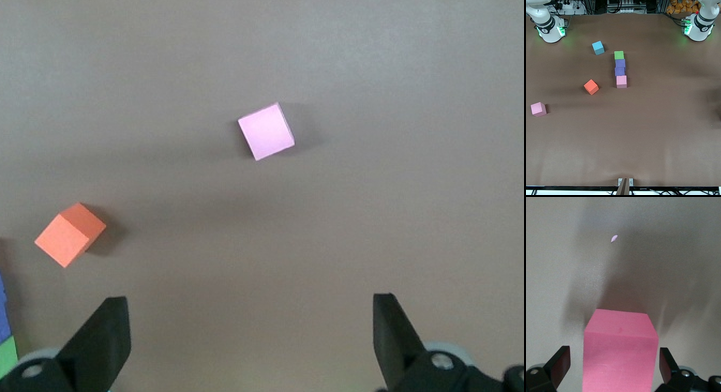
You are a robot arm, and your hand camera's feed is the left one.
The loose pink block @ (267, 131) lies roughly 42.4 cm from the fingertips.
